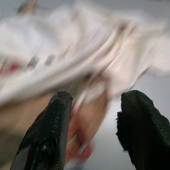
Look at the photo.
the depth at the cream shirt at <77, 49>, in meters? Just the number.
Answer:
0.242
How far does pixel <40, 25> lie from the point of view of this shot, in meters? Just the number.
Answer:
0.292
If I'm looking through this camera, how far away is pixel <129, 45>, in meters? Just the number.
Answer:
0.274
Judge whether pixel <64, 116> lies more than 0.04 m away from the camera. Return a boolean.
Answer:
True
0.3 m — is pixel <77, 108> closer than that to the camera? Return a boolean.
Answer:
True
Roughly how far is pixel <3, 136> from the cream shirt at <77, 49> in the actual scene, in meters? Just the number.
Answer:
0.162
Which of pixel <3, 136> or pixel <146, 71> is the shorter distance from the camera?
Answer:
pixel <3, 136>
